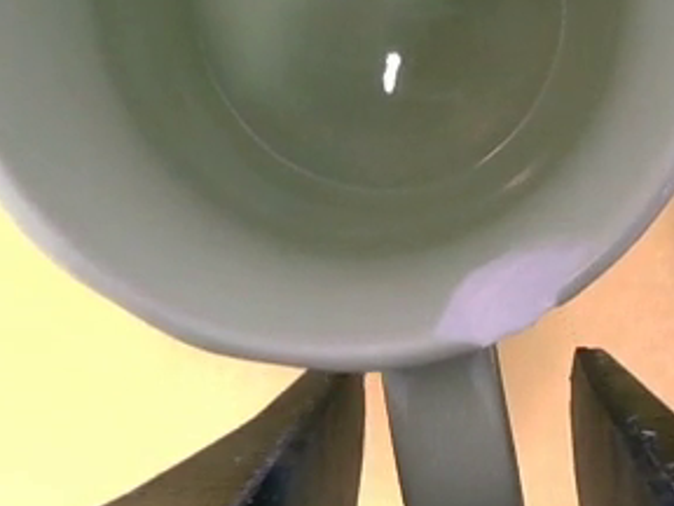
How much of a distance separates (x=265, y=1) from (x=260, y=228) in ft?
0.209

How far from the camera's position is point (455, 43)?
0.173m

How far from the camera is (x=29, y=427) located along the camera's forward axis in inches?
8.04

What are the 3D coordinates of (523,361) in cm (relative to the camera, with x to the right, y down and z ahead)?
(3.9, 2.3, 19.0)

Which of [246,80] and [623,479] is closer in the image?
[623,479]

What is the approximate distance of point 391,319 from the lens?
0.344 ft

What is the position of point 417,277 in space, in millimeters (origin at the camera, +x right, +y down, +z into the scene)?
(10, 3, 110)

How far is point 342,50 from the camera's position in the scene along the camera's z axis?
0.177m

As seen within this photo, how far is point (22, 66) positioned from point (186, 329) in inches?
1.45

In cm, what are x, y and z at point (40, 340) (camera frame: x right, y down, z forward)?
(-6.1, 1.8, 20.0)

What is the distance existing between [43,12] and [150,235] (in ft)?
0.100

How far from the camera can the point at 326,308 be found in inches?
4.29

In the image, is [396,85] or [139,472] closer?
[396,85]

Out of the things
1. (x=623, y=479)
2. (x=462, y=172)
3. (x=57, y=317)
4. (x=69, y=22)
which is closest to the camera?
(x=623, y=479)

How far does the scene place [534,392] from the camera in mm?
191

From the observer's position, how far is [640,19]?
0.107m

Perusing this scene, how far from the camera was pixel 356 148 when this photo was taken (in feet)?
0.591

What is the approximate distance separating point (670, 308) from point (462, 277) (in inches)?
3.83

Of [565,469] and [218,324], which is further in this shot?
[565,469]

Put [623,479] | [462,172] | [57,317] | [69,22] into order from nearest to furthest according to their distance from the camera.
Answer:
[623,479] → [69,22] → [462,172] → [57,317]

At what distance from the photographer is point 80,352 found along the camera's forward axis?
0.656ft

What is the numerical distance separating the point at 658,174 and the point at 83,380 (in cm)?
14.1
